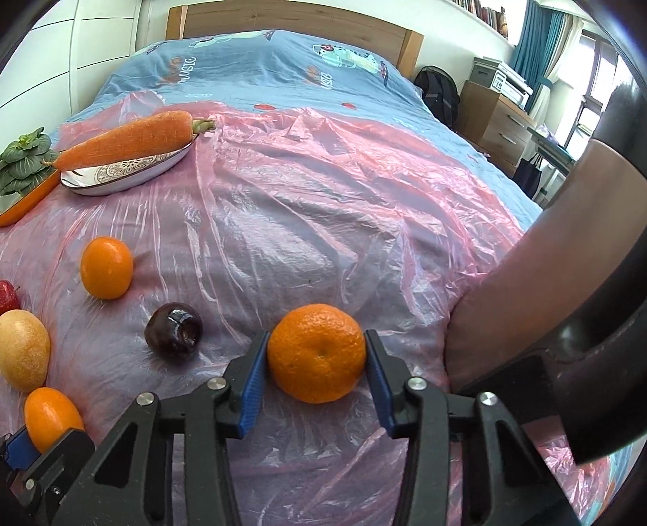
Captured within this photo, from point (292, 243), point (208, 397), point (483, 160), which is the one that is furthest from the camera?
point (483, 160)

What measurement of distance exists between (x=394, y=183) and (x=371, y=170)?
2.9cm

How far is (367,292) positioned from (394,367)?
0.181ft

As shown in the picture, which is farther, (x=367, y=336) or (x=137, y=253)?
(x=137, y=253)

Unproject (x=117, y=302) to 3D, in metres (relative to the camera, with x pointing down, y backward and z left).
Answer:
(0.018, -0.112, 0.118)

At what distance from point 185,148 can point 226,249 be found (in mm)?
165

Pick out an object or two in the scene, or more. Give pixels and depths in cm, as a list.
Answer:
- mandarin [317, 353]: 9.3 cm
- pink plastic sheet [323, 210]: 17.2 cm

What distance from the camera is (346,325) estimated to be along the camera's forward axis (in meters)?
0.10

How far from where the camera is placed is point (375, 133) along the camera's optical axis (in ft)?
1.14

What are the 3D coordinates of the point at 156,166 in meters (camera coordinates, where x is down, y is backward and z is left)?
(-0.103, -0.191, 0.156)

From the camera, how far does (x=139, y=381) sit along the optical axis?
9.0cm

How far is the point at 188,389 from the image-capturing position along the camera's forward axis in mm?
95

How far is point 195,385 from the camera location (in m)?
0.10

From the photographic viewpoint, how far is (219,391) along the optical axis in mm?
71

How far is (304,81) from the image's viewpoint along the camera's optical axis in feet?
2.24

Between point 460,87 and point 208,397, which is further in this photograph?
point 460,87

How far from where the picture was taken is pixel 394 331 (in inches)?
5.08

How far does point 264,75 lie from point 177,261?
82.0 cm
